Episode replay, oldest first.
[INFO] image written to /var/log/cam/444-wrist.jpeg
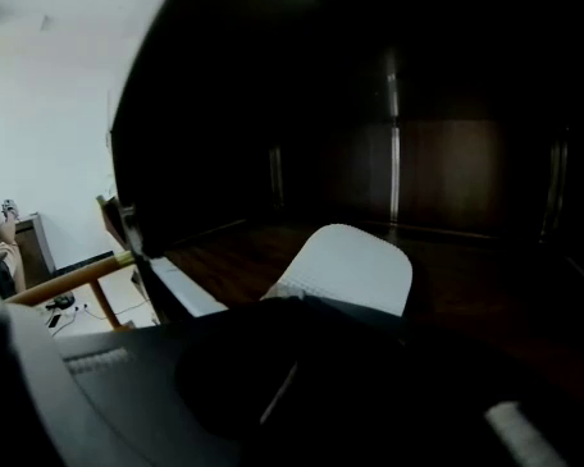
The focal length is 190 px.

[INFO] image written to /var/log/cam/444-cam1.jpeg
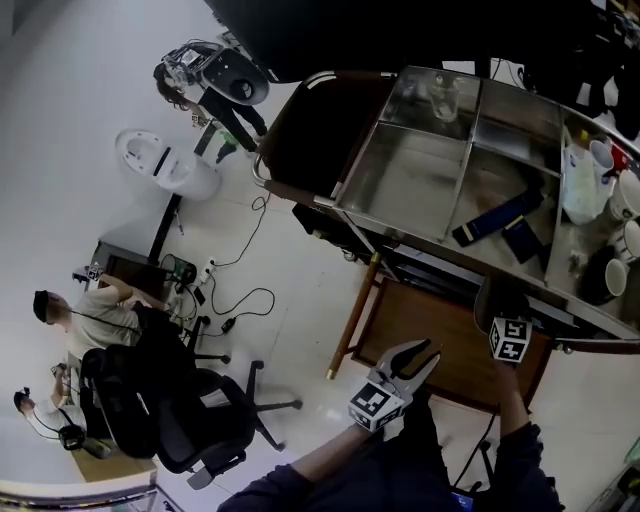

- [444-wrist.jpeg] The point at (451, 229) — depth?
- 33.4 cm.
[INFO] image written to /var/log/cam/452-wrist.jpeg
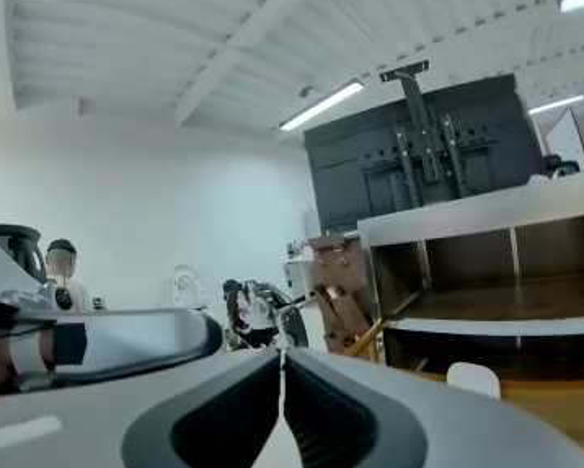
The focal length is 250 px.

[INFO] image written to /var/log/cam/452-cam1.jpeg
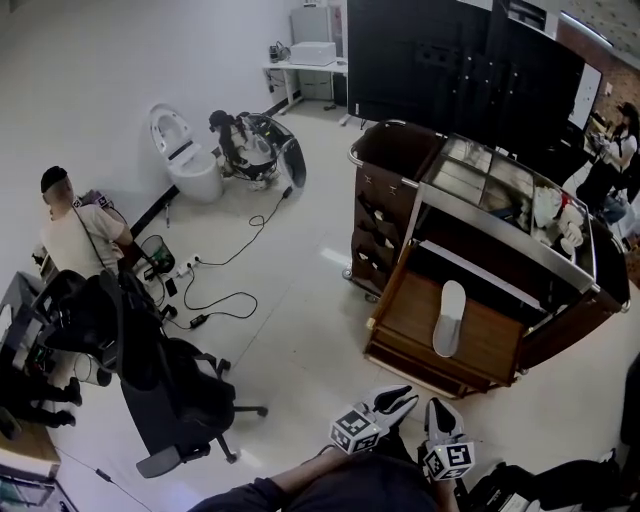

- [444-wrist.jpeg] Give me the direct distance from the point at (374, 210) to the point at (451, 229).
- 17.7 cm.
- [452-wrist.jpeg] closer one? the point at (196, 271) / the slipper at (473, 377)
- The slipper at (473, 377).
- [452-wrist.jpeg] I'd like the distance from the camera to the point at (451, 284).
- 89.0 cm.
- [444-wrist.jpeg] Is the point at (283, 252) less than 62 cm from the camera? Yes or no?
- Yes.
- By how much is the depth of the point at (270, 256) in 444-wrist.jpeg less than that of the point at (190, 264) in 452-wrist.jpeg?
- 210.0 cm.
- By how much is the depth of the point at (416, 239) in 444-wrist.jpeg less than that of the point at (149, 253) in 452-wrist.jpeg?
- 181.4 cm.
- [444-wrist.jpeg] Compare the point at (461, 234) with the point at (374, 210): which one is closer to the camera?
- The point at (461, 234).
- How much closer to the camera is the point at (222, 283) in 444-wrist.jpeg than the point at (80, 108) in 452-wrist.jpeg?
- 157.6 cm.
